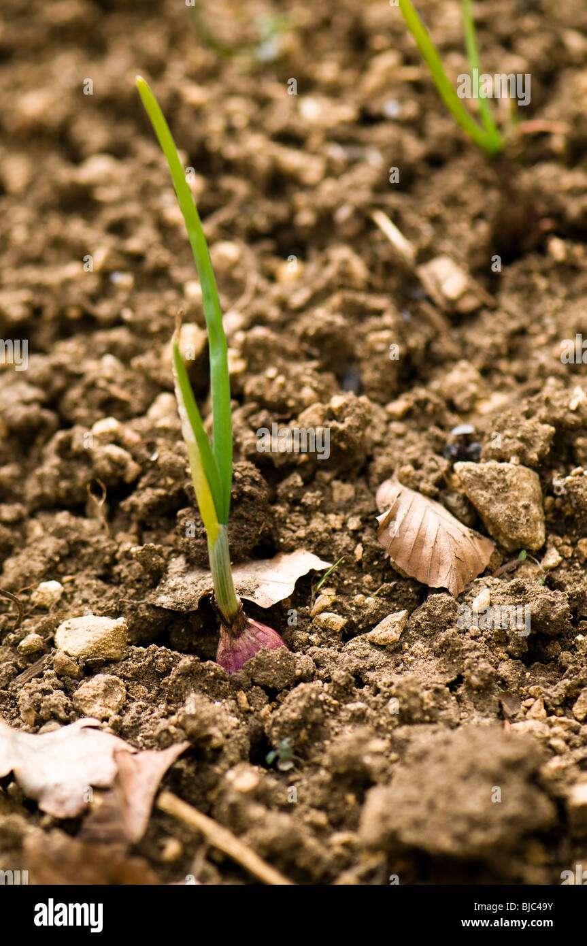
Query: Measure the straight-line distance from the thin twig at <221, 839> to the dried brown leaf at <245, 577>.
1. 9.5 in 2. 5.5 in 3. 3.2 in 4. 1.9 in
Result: 3
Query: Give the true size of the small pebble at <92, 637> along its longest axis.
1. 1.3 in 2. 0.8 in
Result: 2
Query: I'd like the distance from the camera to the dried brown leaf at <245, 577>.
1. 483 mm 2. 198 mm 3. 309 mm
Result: 3
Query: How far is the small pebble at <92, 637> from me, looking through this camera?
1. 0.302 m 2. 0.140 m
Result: 1
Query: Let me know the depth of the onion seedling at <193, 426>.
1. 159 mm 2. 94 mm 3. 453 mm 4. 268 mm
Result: 4
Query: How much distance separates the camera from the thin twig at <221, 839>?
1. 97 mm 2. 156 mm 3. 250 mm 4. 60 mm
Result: 3
